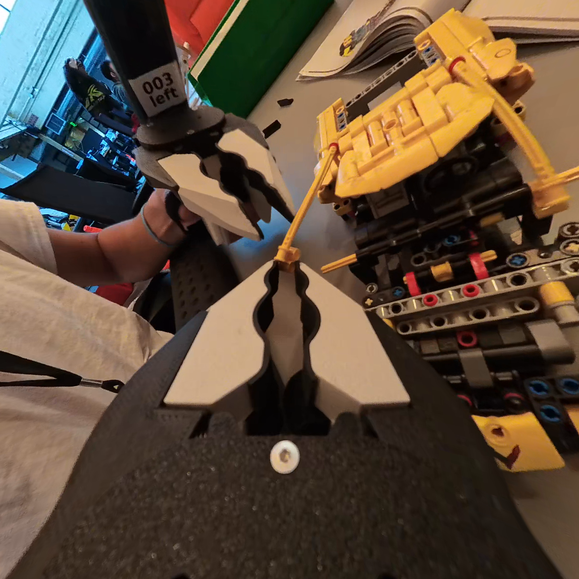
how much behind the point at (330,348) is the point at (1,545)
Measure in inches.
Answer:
by 2.5 in
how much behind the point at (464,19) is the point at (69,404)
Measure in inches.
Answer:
by 2.5 in
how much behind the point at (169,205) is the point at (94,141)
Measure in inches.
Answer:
by 185.5 in
